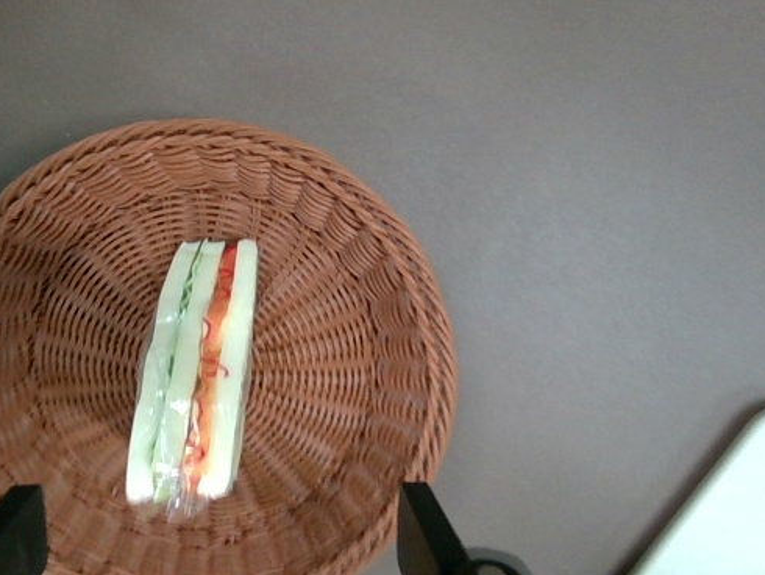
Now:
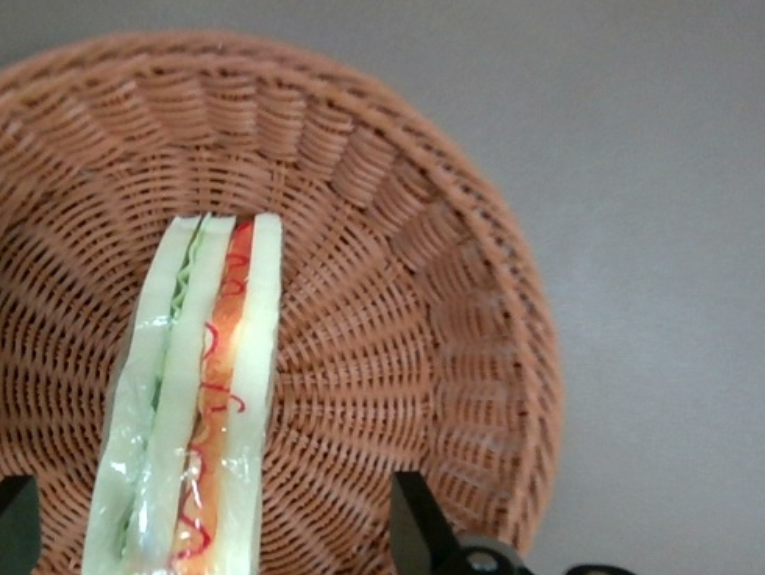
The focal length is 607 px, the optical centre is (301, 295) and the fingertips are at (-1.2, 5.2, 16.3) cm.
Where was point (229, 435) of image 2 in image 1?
[217, 391]
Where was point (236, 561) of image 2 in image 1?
[222, 467]
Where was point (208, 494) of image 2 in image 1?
[204, 427]
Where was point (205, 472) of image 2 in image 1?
[202, 414]
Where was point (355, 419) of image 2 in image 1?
[315, 385]
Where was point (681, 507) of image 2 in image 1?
[570, 447]
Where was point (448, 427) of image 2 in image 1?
[384, 390]
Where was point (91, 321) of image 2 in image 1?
[124, 316]
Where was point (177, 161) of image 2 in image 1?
[183, 201]
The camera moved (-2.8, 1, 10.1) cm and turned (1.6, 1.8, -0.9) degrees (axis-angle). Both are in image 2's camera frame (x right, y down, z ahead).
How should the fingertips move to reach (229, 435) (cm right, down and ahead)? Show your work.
Same point in image 1: (217, 391)
Lens distortion: small
Without the rotation = (217, 391) rotated by (-1.6, -1.8, 0.9) degrees = (195, 407)
Shift in x = 195 - 229 = -34 px
Pixels from centre = 195 - 301 = -106 px
Depth = (focal length · move right - pixels from centre · move ahead) / shift = (607 · (-2.8) - (-106) · 10.1) / (-34) = (-1699.6 - (-1070.6)) / (-34) = -629 / (-34) = 18.5 cm
Right of the camera = (x - centre x) · depth / focal length = (229 - 301) · 18.5 / 607 = -2.2 cm
Down from the camera = (y - centre y) · depth / focal length = (435 - 295) · 18.5 / 607 = 4.3 cm
Offset = (right, down, depth) - fingertips = (-2.2, 4.3, 18.5) - (-1.2, 5.2, 16.3) = (-1.0, -0.9, 2.2) cm
If I closed now, would that point be between the fingertips? no
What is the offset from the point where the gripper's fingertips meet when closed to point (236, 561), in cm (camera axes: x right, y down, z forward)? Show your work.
Same point in image 1: (222, 467)
Lens distortion: small
Without the rotation = (222, 467) rotated by (-1.6, -1.8, 0.9) degrees = (199, 485)
Shift in y = 485 - 561 = -76 px
Pixels from centre = 485 - 295 = 190 px
Depth = (focal length · move down - pixels from centre · move ahead) / shift = (607 · 1 - 190 · 10.1) / (-76) = (607 - 1919) / (-76) = -1312 / (-76) = 17.3 cm
Right of the camera = (x - centre x) · depth / focal length = (236 - 301) · 17.3 / 607 = -1.9 cm
Down from the camera = (y - centre y) · depth / focal length = (561 - 295) · 17.3 / 607 = 7.6 cm
Offset = (right, down, depth) - fingertips = (-1.9, 7.6, 17.3) - (-1.2, 5.2, 16.3) = (-0.7, 2.4, 1.0) cm
If I closed now, would that point be between the fingertips? no
